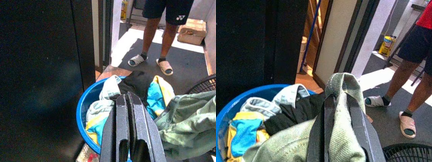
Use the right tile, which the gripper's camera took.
How far does the camera sit from the green cloth at pixel [342, 140]?
(A) 65 mm (B) 44 mm
=> A
Find the distance between the spot at [406, 61] and the camera.
(A) 568 mm (B) 1112 mm
=> B
Estimate how far the green cloth at pixel [342, 140] lies from the spot at [349, 33] in the physical scene.
(A) 1977 mm (B) 1068 mm
=> B
What is the distance between the camera and the spot at [349, 33]?
(A) 2509 mm (B) 1061 mm (C) 690 mm (D) 1632 mm
=> B
Who is nearer to the camera, the spot at [245, 132] or the spot at [320, 115]?
(A) the spot at [245, 132] (B) the spot at [320, 115]
=> B
Please estimate how far the spot at [271, 24] lies from the spot at [245, 132].
(A) 273 mm (B) 525 mm
=> A
Along the viewing direction, how far away is the spot at [430, 49]?
(A) 988 mm (B) 1538 mm (C) 2395 mm
=> A
From the camera, how far is the spot at [415, 133]?
(A) 545 mm (B) 255 mm (C) 1167 mm
=> C
